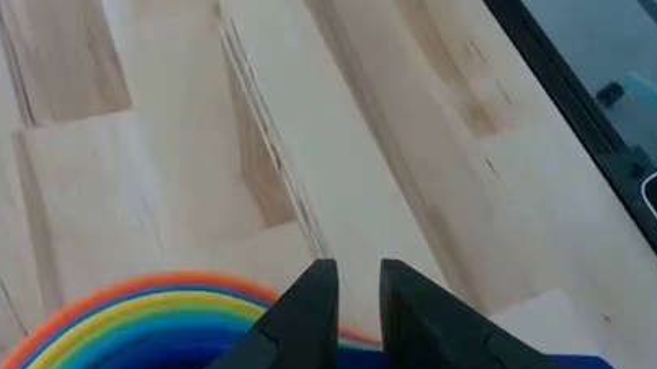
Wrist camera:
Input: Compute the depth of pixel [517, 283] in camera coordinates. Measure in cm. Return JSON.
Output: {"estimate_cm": 20.3}
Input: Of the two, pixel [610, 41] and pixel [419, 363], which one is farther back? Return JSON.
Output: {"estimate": "pixel [610, 41]"}
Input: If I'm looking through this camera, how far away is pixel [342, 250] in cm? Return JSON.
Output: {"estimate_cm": 19.5}
